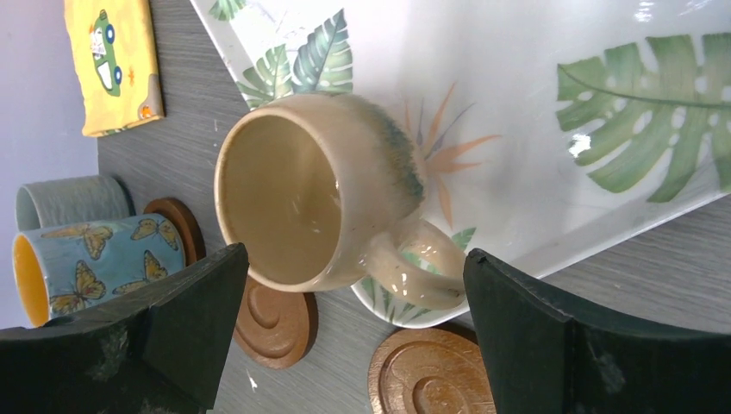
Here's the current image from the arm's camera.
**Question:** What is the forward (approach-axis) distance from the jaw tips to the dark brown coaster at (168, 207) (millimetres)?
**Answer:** 164 millimetres

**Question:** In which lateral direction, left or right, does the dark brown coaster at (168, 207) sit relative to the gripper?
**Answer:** left

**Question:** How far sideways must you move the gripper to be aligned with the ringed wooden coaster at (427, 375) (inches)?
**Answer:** right: 1.8 inches

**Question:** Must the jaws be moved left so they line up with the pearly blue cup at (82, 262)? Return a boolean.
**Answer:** true

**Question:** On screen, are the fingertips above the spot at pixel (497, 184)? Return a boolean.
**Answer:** false

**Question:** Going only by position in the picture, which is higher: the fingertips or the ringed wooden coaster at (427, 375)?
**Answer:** the fingertips

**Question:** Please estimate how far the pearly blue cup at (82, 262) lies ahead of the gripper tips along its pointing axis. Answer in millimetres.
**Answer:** 79 millimetres

